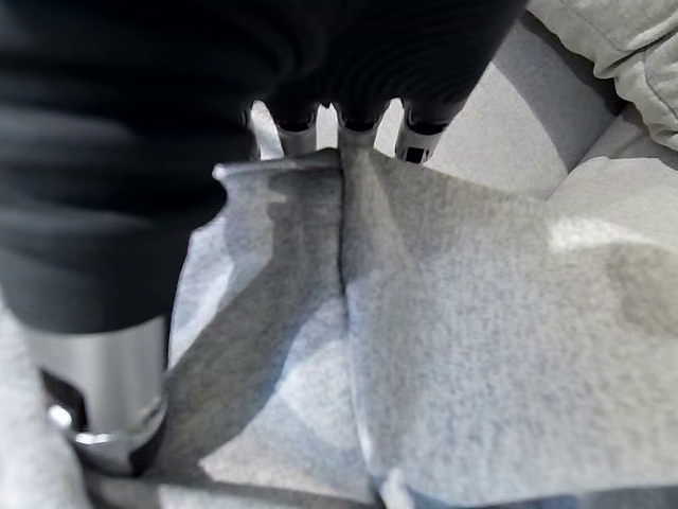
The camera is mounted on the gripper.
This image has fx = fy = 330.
Q1. Please report the distance between the lens and the surface at (x=362, y=363). Answer in a sentence.
A1. The surface at (x=362, y=363) lies at roughly 8.5 cm from the camera.

Q2. camera to the surface at (x=110, y=261) distance pls
Answer in a sentence.
A2. Judging by eye, the surface at (x=110, y=261) is 5.0 cm from the camera.

Q3. What's the distance between the surface at (x=362, y=363) and the surface at (x=239, y=224)? Answer in a sentence.
A3. The distance separating the surface at (x=362, y=363) and the surface at (x=239, y=224) is roughly 5.8 cm.

Q4. closer one? the surface at (x=263, y=198) / the surface at (x=289, y=88)
Answer in a sentence.
A4. Between the surface at (x=263, y=198) and the surface at (x=289, y=88), the one more in the foreground is the surface at (x=289, y=88).

Q5. What is the distance between the camera and the surface at (x=239, y=224)? Answer in a sentence.
A5. Judging by eye, the surface at (x=239, y=224) is 10.8 cm from the camera.

